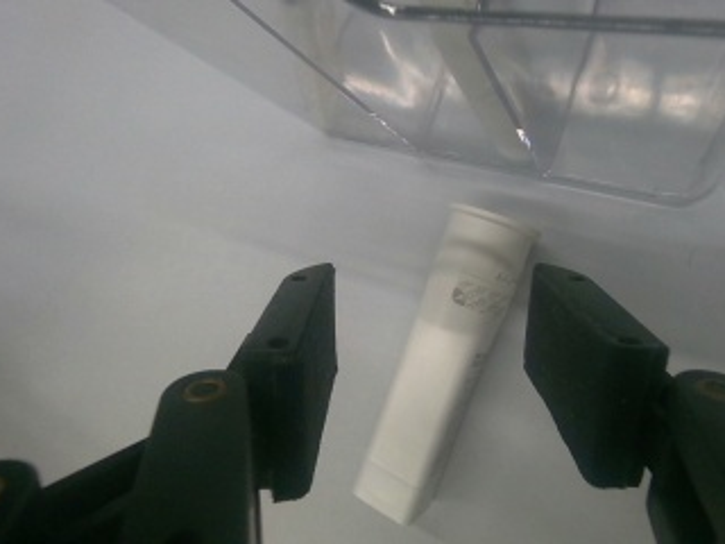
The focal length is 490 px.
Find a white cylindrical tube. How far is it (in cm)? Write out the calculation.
Pixel: (485, 243)
Edges: (379, 511), (497, 217)
Size in the image = √((497 − 379)² + (511 − 217)²) = 317 px
Physical size ≈ 8.9 cm
Distance = focal length × physical size ÷ size in the image = 490 × 8.9 ÷ 317 = 13.8 cm
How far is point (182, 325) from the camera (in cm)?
20.5
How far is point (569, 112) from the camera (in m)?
0.095
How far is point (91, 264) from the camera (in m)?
0.233
